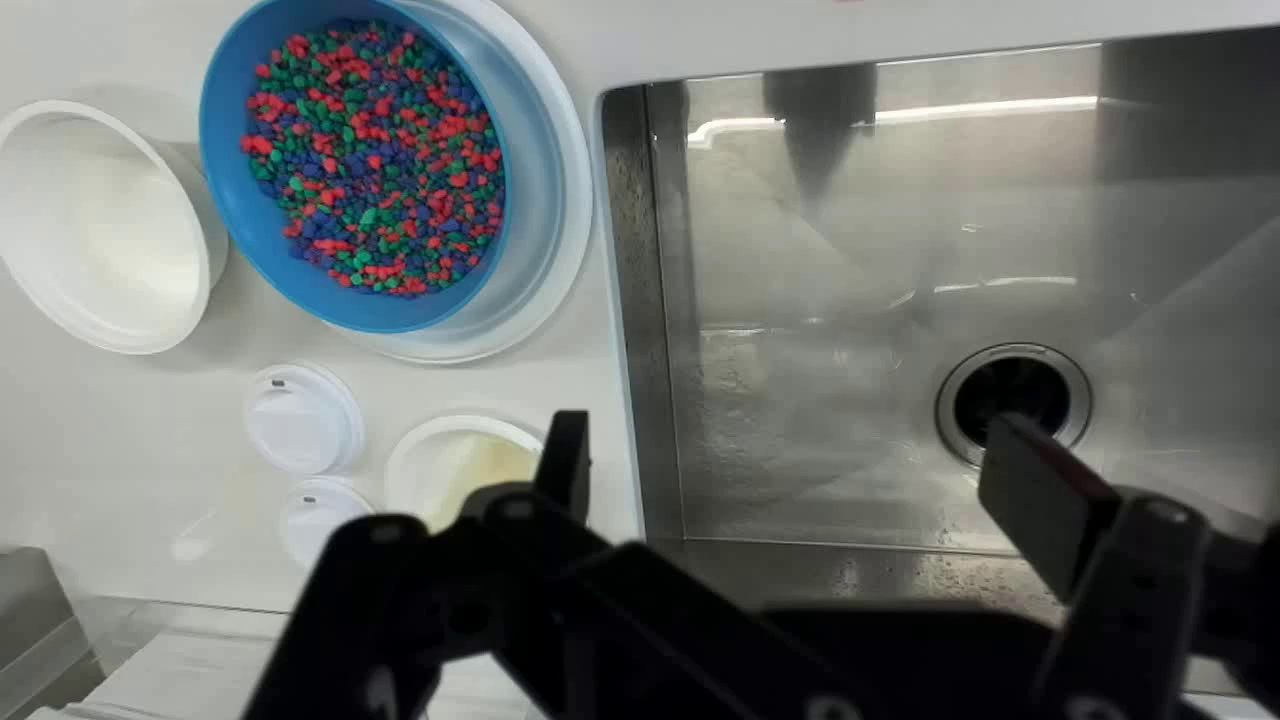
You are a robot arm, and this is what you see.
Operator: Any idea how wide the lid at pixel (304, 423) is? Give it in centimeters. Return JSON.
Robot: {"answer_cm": 8.7}
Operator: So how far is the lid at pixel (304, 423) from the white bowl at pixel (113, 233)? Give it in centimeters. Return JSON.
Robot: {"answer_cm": 17.7}
